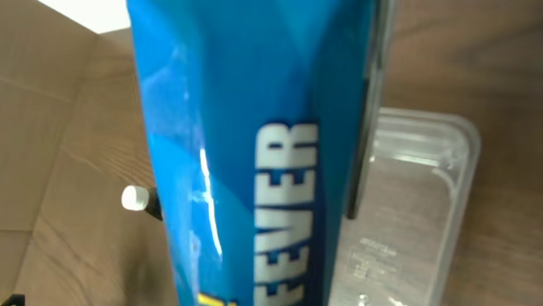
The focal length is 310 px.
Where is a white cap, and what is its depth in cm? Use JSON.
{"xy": [135, 195], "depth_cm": 38.7}
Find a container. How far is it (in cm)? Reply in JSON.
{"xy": [399, 239], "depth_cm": 29.2}
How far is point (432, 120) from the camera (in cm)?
29.6
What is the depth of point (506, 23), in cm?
27.5
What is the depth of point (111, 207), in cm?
63.0
